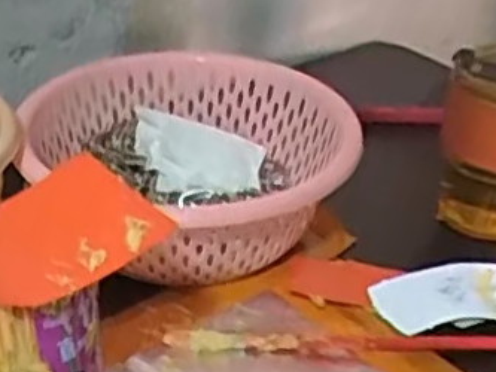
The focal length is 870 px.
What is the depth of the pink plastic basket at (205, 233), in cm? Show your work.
Endpoints: (18, 161), (360, 161)
True span ≈ 23.8 cm
Apparent span = 360 − 18 = 342 px
Distance = focal length × true span / apparent span = 870 × 23.8 / 342 = 60.5 cm
